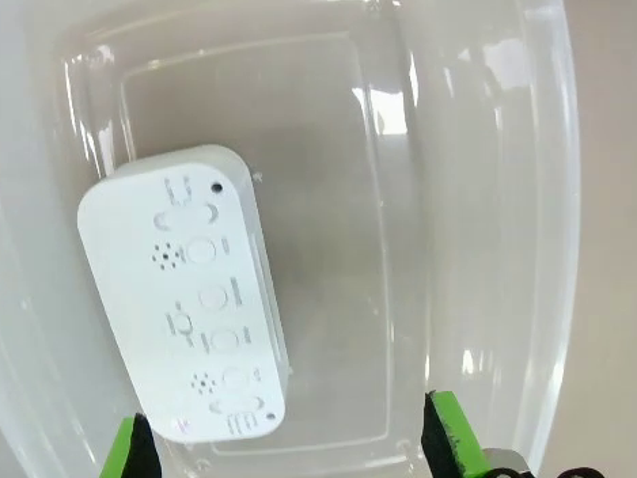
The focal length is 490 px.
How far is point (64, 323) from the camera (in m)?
0.216
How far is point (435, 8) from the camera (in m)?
0.195
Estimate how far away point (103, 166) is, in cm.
23.1
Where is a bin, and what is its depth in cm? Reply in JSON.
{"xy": [507, 217], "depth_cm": 23.5}
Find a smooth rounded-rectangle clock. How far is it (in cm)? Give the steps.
Pixel: (185, 295)
Edges: (107, 318), (270, 282)
Size in pixels = √((270 - 107)² + (318 - 282)²) = 167 px
Real size ≈ 7.3 cm
Distance = focal length × real size / size in pixels = 490 × 7.3 / 167 = 21.4 cm
